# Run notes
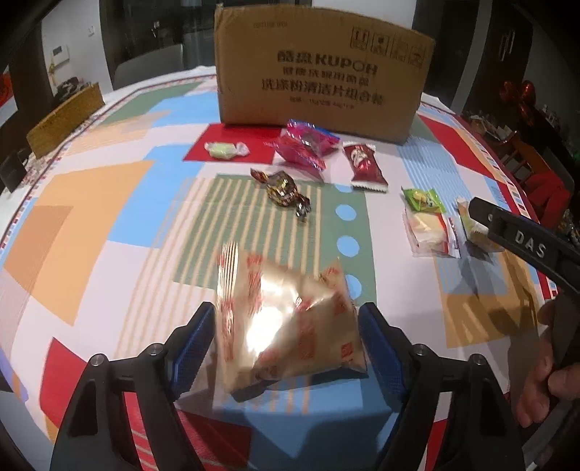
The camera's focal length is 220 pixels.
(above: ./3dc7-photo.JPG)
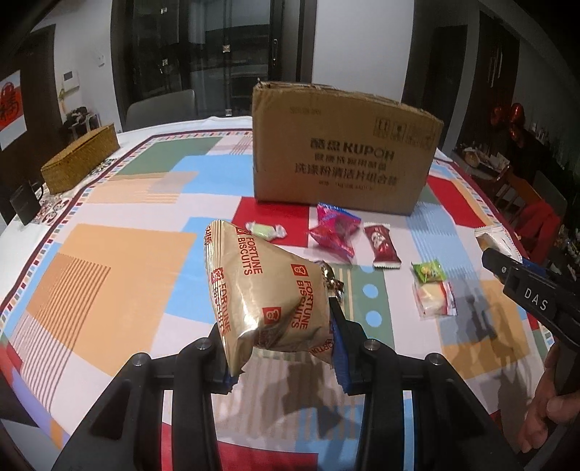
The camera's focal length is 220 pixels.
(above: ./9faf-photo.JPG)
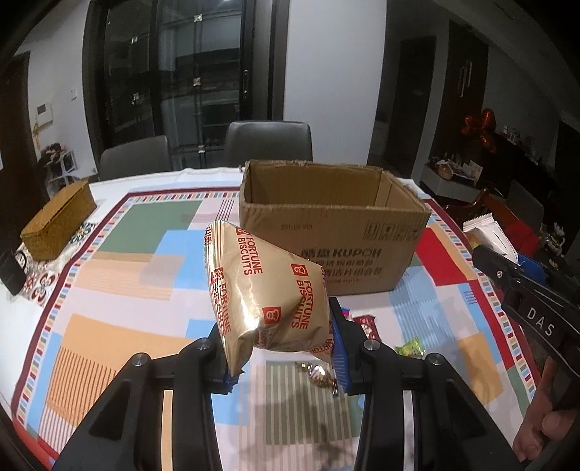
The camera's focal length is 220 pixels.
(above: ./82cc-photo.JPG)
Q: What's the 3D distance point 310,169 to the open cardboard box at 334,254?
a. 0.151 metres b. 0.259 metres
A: a
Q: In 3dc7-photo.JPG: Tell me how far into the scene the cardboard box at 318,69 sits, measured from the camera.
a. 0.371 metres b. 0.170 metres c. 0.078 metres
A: b
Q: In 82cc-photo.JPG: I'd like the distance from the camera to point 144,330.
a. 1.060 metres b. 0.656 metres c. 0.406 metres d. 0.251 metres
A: d
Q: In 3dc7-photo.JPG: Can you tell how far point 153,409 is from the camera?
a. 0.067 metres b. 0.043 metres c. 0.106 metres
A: b
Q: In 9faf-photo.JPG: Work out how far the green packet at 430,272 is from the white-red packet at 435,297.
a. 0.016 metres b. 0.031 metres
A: b
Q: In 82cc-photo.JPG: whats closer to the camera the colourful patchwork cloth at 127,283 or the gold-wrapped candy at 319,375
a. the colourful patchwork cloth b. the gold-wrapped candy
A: b
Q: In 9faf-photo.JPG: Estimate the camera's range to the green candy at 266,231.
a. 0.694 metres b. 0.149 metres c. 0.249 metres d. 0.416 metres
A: c
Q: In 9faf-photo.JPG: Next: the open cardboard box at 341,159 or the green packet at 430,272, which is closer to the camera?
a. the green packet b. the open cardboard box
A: a
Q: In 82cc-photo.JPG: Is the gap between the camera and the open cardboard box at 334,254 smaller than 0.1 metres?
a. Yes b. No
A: b
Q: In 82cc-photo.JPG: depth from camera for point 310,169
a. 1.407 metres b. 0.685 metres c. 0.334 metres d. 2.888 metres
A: c
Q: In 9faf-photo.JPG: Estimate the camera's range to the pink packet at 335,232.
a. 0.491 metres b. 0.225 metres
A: b
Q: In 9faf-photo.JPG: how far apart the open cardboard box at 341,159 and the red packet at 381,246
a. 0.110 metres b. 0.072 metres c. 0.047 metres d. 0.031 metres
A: a
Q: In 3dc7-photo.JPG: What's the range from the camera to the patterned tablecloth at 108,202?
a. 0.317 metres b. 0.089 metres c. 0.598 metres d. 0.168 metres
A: d
